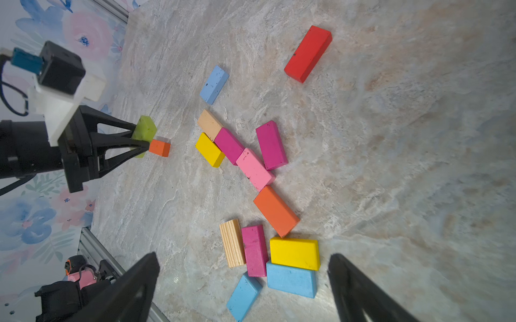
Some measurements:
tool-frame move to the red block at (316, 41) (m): 0.088 to the right, 0.113 up and 0.213 forward
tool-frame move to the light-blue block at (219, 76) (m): 0.052 to the left, 0.070 up and 0.292 forward
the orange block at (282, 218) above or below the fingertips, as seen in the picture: above
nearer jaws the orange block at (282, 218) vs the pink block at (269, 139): orange block
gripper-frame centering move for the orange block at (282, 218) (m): 0.044 to the right and 0.078 down
